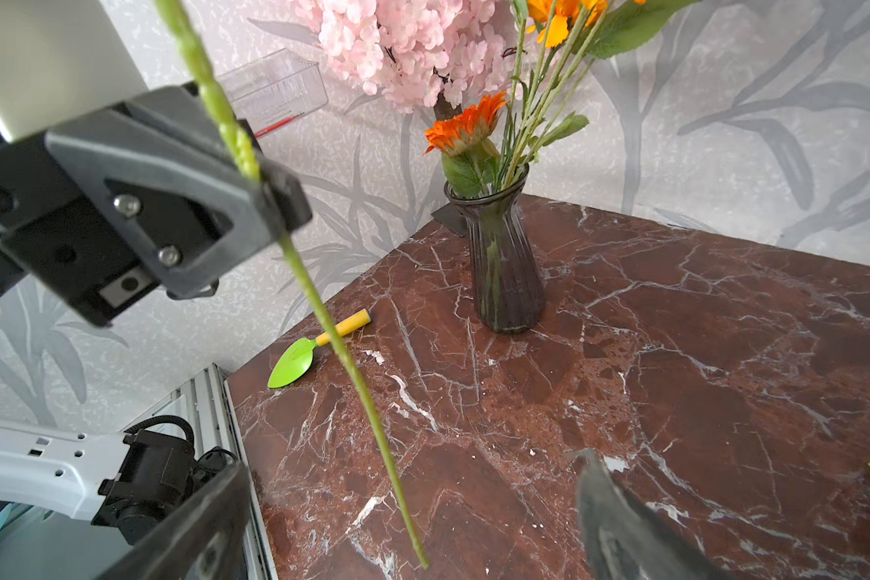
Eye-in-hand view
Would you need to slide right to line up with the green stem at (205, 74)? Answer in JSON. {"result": false}
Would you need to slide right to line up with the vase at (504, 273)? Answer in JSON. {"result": true}
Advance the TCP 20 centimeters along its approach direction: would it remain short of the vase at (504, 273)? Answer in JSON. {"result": true}
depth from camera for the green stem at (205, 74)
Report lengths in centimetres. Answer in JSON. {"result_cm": 7.7}
